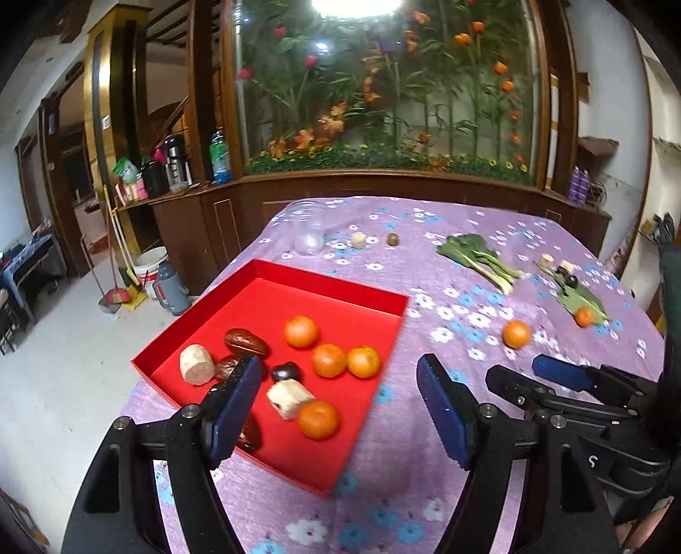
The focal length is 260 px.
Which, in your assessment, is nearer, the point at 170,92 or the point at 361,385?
the point at 361,385

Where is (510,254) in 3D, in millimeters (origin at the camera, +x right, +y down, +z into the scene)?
(358, -69, 460)

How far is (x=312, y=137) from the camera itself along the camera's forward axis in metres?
1.23

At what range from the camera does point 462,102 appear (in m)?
1.05

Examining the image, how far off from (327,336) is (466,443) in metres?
0.24

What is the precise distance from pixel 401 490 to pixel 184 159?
77.57 inches

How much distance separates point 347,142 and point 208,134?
0.86m

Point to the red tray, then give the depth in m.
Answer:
(273, 281), 0.383 m

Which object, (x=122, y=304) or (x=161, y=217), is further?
(x=122, y=304)

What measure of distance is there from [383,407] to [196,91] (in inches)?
68.84

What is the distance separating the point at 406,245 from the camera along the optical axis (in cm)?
49.0

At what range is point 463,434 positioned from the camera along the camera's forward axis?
64mm

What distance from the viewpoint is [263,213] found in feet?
4.78

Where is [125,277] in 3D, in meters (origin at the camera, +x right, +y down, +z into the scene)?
(-1.820, -0.085, 1.671)

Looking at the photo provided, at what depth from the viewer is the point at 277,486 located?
0.524 ft

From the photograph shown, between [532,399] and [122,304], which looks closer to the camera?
[532,399]

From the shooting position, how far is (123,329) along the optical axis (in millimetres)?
1393

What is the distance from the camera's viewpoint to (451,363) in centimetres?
25.7
